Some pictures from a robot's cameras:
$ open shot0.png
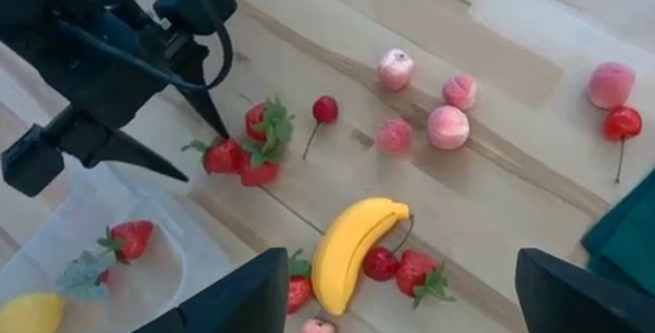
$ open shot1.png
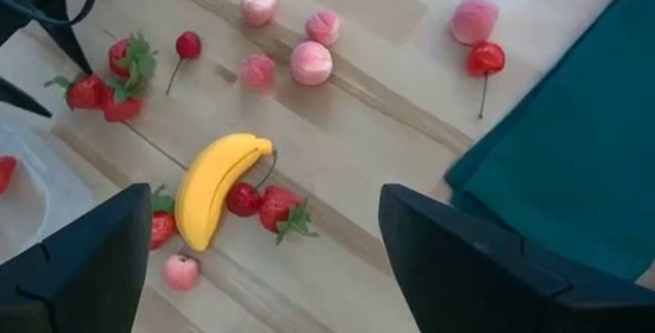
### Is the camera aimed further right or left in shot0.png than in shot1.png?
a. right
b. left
b

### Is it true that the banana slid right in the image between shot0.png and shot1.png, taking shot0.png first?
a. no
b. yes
a

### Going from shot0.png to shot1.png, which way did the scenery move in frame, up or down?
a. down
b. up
b

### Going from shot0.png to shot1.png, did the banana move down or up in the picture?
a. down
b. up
b

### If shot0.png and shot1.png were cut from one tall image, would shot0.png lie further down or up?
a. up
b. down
a

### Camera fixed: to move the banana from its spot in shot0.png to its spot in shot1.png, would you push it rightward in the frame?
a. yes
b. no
b

